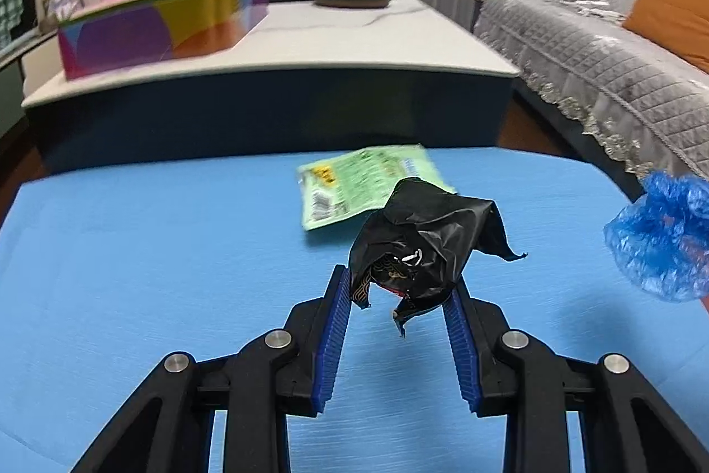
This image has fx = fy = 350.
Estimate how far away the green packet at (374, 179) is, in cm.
30.6
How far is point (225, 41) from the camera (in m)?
0.296
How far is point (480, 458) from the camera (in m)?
0.140
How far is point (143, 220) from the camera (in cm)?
24.1
